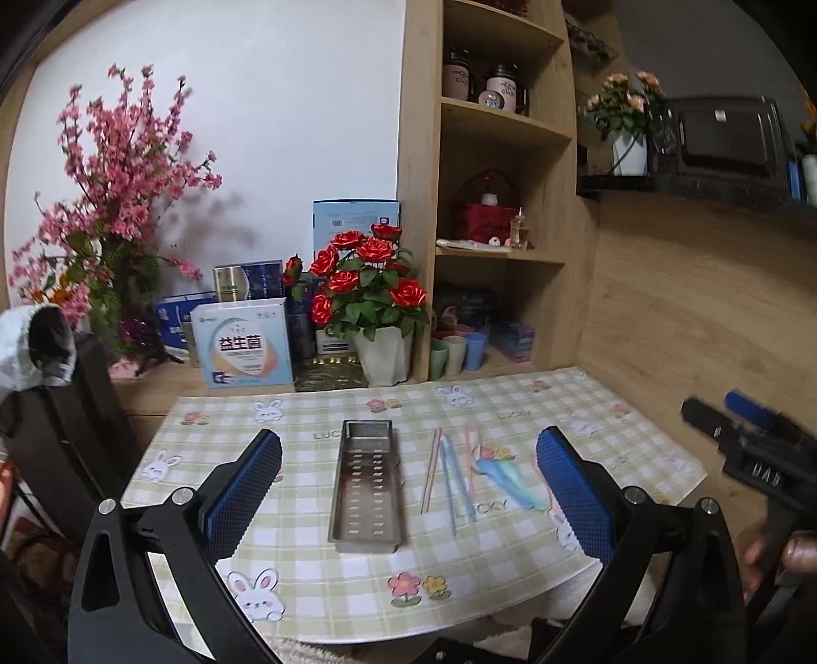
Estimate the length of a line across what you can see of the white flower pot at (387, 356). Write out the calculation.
Actual size: about 13.8 cm
Edges: (360, 362), (411, 351)
Size in the image = sqrt((411 - 360)^2 + (362 - 351)^2) = 52 px
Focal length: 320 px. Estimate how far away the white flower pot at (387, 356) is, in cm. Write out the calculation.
Distance = focal length * actual size / size in the image = 320 * 13.8 / 52 = 84.9 cm
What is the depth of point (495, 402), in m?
0.760
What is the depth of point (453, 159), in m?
0.931
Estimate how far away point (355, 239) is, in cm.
68.3
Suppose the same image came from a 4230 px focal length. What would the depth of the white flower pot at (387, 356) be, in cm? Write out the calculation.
Distance = focal length * actual size / size in the image = 4230 * 13.8 / 52 = 1122.6 cm
